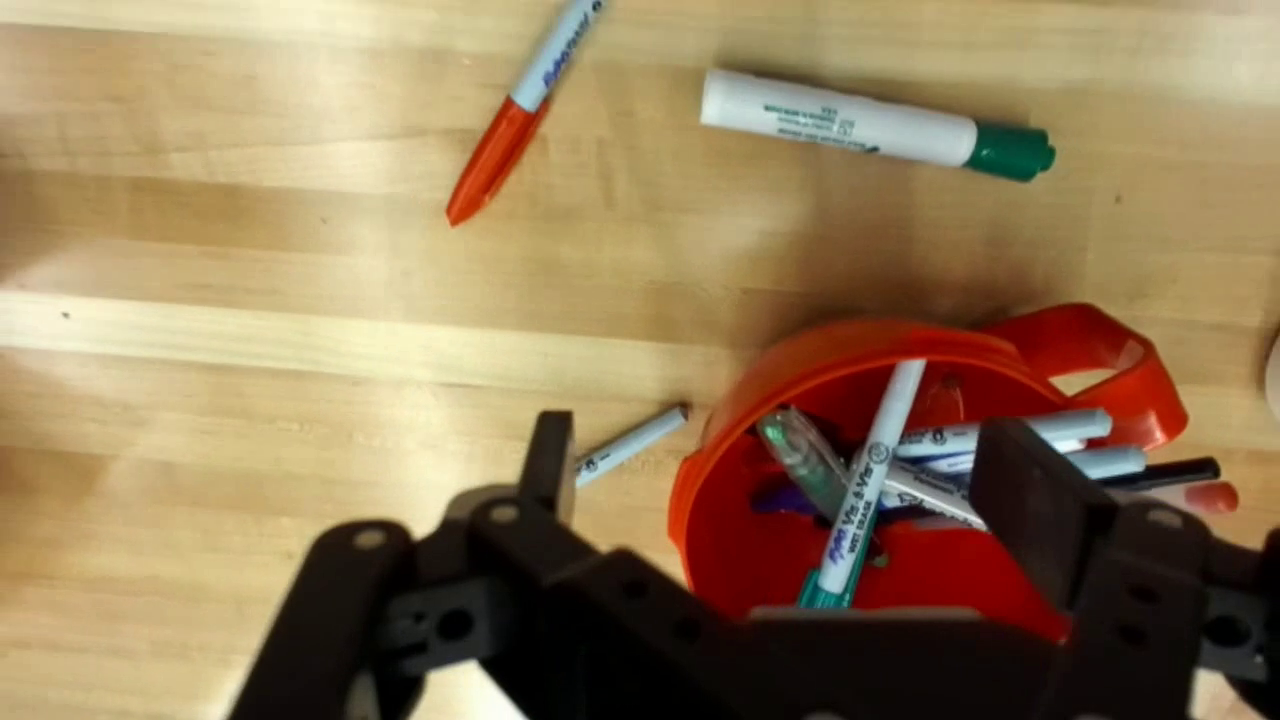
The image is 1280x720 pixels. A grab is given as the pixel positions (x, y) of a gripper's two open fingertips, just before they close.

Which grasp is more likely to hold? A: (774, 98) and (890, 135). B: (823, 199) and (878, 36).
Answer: B

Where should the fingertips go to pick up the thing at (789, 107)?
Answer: [[856, 199], [902, 45]]

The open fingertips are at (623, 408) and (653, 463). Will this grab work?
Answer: Yes

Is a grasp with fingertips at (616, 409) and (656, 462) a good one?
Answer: Yes

